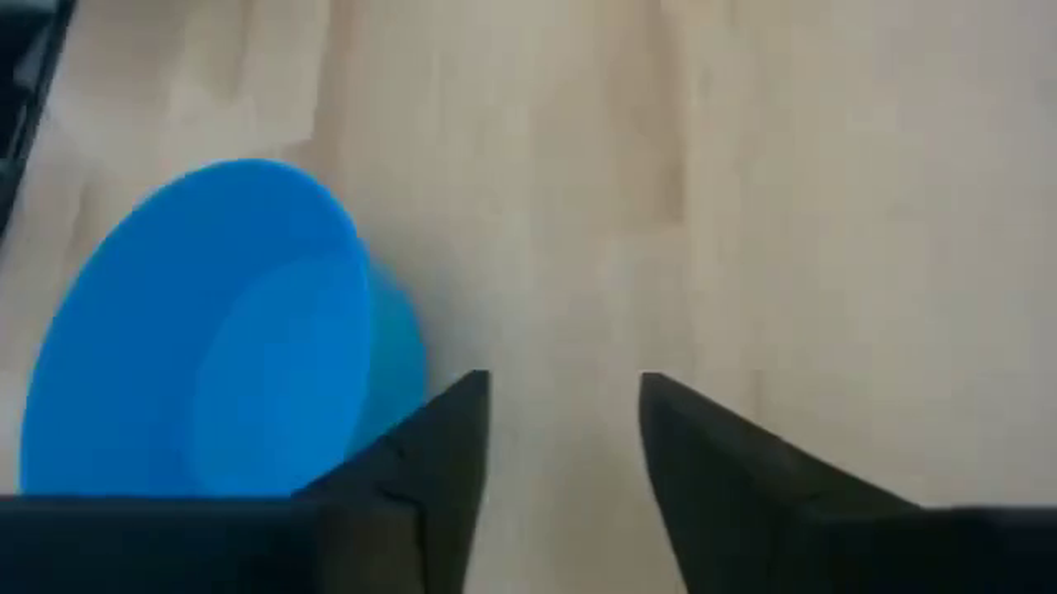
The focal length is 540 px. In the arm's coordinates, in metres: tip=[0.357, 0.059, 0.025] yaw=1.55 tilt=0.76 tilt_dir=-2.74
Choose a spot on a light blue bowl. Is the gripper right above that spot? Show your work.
Light blue bowl: pixel (208, 330)
Where the gripper would land: (618, 412)
Gap right in the image ≈ -0.140 m
Gap up in the image ≈ 0.031 m
Image right, in the arm's axes = (cos(yaw), sin(yaw)) = (cos(1.55), sin(1.55)) = (0.021, 1.000)
Image up, in the arm's axes = (-sin(yaw), cos(yaw)) = (-1.000, 0.021)
Move = gap right · image right + gap up · image up = -0.140 · (0.021, 1.000) + 0.031 · (-1.000, 0.021) = (-0.034, -0.139) m
Target = tip + move = (0.357, 0.059) + (-0.034, -0.139) = (0.323, -0.080) m
Distance to move = √((-0.034)² + (-0.139)²) = 0.143 m
Lined up (within 0.02 m)? 0.143 ≥ 0.02, so no
